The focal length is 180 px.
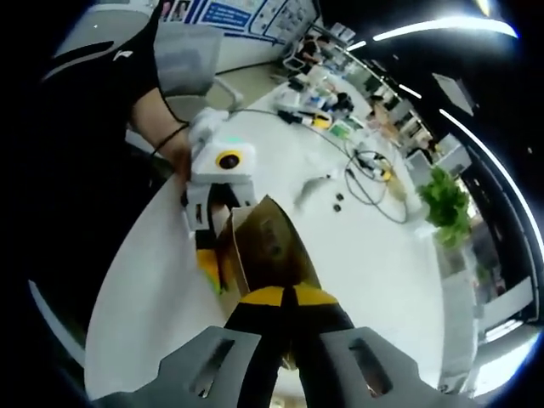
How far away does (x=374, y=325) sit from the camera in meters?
0.313

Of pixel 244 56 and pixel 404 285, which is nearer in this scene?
pixel 404 285

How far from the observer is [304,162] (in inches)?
19.27

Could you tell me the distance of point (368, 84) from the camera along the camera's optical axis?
4327 mm

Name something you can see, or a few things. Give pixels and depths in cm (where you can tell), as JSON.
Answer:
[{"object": "mask box", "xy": [267, 242], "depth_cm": 12.1}, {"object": "green plant", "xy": [445, 208]}]

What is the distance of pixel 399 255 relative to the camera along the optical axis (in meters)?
0.520

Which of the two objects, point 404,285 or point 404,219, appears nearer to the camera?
point 404,285

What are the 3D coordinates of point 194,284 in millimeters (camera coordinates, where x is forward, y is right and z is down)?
(206, -125, 109)

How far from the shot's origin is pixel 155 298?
0.539 ft

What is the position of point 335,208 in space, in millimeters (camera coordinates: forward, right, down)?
(449, 125, 11)

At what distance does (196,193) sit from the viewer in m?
0.192

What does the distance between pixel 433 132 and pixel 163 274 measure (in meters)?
6.222

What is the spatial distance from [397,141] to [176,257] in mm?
1542

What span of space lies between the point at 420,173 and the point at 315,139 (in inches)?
105.00

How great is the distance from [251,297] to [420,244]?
0.911m

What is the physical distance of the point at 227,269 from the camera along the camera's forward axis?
0.158 metres

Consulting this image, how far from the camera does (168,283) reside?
0.187m

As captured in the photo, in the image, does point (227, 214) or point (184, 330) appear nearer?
point (184, 330)
